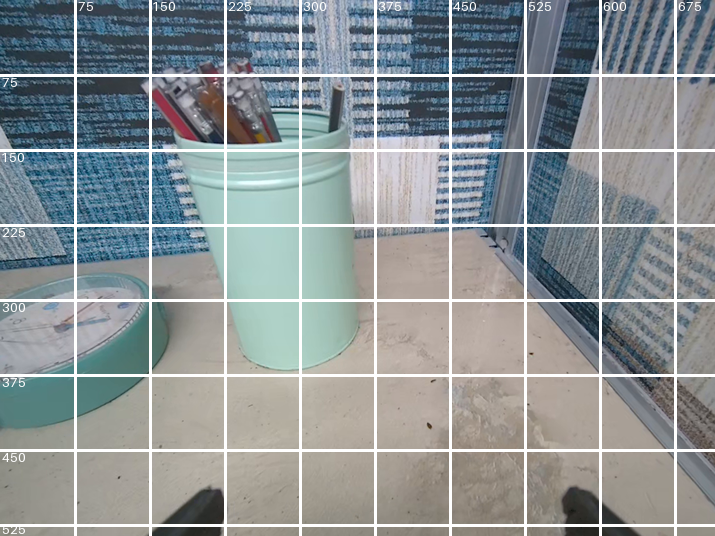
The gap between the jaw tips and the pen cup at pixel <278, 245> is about 174 millimeters.
